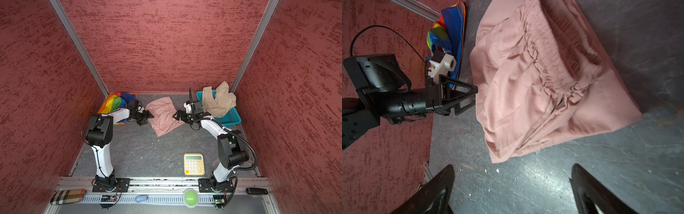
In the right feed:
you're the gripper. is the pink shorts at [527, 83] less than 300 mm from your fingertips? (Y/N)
Y
